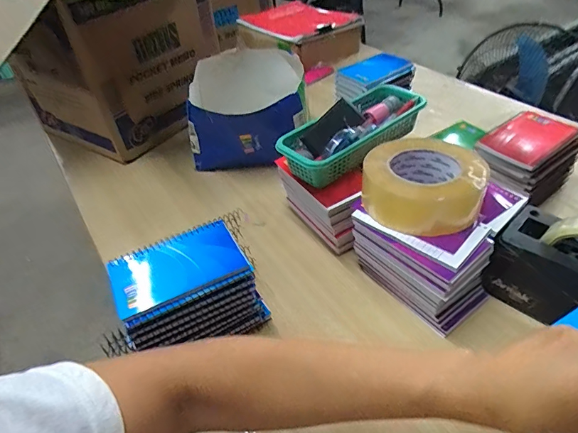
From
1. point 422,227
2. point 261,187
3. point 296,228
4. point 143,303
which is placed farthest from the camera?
point 261,187

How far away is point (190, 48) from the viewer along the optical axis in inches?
33.73

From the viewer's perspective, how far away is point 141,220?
0.865 m

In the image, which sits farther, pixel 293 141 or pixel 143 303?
pixel 293 141

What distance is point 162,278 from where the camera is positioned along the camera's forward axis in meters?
0.415

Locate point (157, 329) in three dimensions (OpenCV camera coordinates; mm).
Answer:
(-130, 111, 401)

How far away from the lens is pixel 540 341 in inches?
10.81

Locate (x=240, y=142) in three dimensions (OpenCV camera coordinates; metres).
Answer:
(-0.082, -0.126, 0.690)

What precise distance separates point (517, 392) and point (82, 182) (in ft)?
2.661

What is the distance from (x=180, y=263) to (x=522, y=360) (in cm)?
31.4

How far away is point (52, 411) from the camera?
0.217 meters

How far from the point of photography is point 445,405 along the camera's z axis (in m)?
0.278

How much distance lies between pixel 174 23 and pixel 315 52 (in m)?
0.389

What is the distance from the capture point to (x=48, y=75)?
0.802 meters

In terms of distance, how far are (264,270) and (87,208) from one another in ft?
1.526

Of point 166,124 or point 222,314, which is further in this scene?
point 166,124

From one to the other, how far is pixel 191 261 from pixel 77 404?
0.683ft

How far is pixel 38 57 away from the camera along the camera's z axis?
29.06 inches

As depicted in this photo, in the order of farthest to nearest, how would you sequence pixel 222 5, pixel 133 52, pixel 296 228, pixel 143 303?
pixel 222 5
pixel 133 52
pixel 296 228
pixel 143 303

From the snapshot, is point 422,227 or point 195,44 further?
point 195,44

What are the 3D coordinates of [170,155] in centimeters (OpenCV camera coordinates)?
(-24.4, -12.6, 83.7)

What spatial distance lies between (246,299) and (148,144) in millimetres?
516

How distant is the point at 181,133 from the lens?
0.873m
